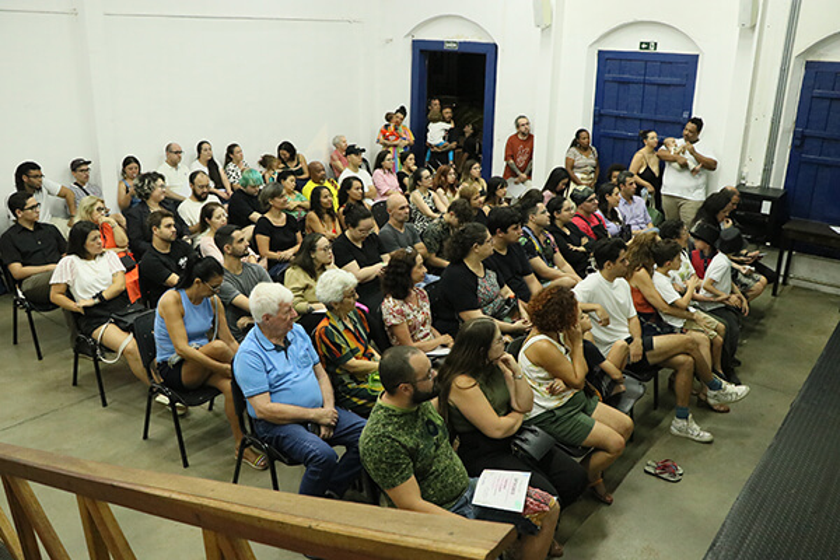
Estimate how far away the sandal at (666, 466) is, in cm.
429.7
